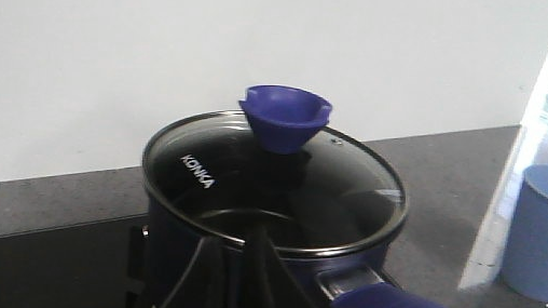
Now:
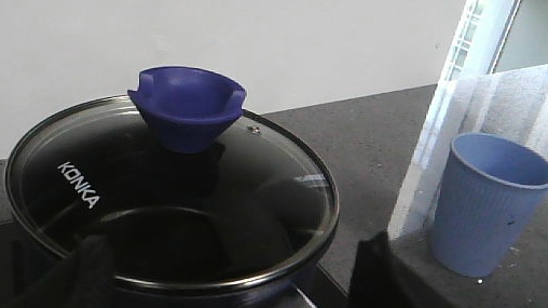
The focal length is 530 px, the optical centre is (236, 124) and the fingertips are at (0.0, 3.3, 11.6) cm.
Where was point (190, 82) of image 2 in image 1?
[287, 97]
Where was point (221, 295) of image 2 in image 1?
[305, 259]
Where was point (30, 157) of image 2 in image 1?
[159, 150]
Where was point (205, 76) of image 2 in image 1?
[299, 93]
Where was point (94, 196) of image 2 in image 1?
[209, 179]
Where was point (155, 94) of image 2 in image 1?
[260, 104]
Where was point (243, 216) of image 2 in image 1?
[324, 206]
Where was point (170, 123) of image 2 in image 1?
[271, 126]
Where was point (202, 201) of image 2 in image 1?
[290, 194]
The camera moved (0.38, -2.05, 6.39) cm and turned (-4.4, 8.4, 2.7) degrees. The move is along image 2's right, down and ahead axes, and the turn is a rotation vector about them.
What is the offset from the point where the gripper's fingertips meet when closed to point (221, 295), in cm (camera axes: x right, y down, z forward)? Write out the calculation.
In image 1: (305, 259)
Lens distortion: small
With the camera's turn undone = (305, 259) rotated by (4.4, -8.4, -2.7) degrees = (232, 214)
Disparity in y = 214 − 295 = -81 px
Pixels from centre = 214 − 124 = 90 px
Depth = (focal length × move down − pixels from centre × move ahead) ÷ disparity = (530 × (-2.05) − 90 × 6.39) ÷ (-81) = (-1086.5 − 575.1) ÷ (-81) = -1661.6 ÷ (-81) = 20.5 cm
Right of the camera = (x − centre x) × depth ÷ focal length = (221 − 236) × 20.5 ÷ 530 = -0.6 cm
Down from the camera = (y − centre y) × depth ÷ focal length = (295 − 124) × 20.5 ÷ 530 = 6.6 cm
From the fingertips = (right, down, depth) − fingertips = (-0.6, 6.6, 20.5) − (0.0, 3.3, 11.6) = (-0.6, 3.3, 8.9) cm
Would the fingertips close on that exact spot? no
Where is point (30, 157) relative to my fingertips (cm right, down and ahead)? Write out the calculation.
In image 1: (159, 150)
Lens distortion: small
With the camera's turn undone = (159, 150) rotated by (4.4, -8.4, -2.7) degrees = (78, 115)
Disparity in x = 78 − 30 = 48 px
Pixels from centre = 78 − 236 = -158 px
Depth = (focal length × move right − pixels from centre × move ahead) ÷ disparity = (530 × 0.38 − (-158) × 6.39) ÷ 48 = (201.4 − (-1009.62)) ÷ 48 = 1211.02 ÷ 48 = 25.2 cm
Right of the camera = (x − centre x) × depth ÷ focal length = (30 − 236) × 25.2 ÷ 530 = -9.8 cm
Down from the camera = (y − centre y) × depth ÷ focal length = (157 − 124) × 25.2 ÷ 530 = 1.6 cm
From the fingertips = (right, down, depth) − fingertips = (-9.8, 1.6, 25.2) − (0.0, 3.3, 11.6) = (-9.8, -1.7, 13.6) cm
Would the fingertips close on that exact spot? no
